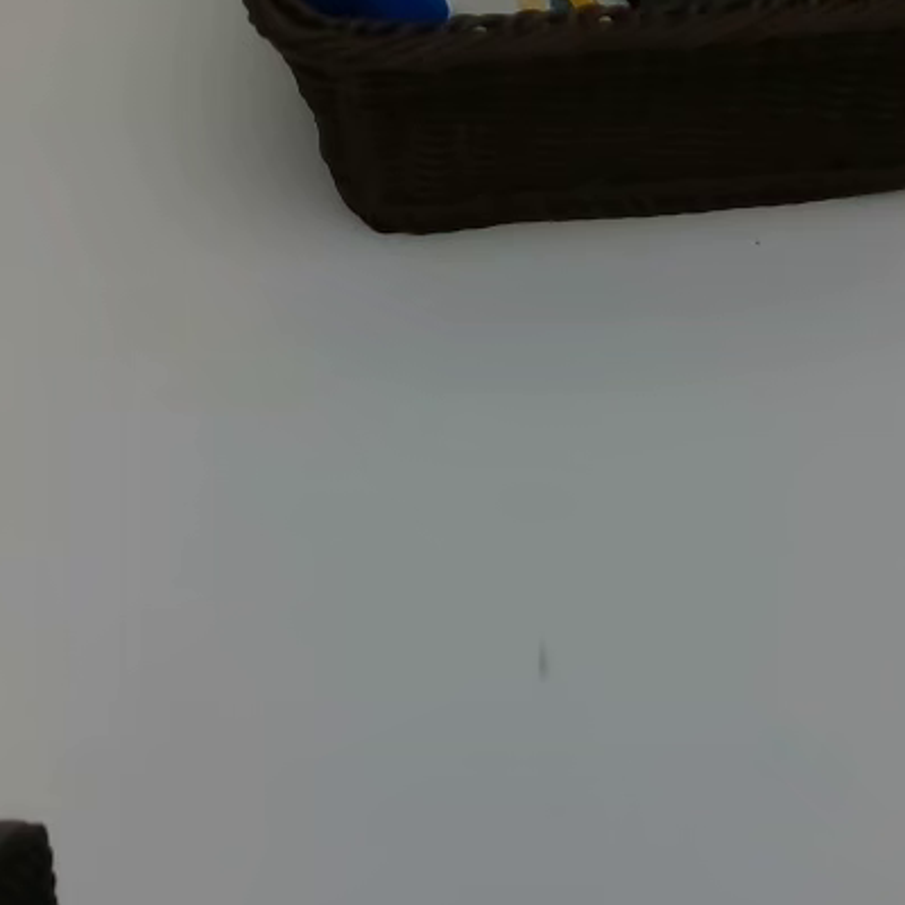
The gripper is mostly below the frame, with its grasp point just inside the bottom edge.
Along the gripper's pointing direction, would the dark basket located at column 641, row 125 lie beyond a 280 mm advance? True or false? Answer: True.
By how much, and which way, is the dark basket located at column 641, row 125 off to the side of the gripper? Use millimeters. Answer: 58 mm to the right.
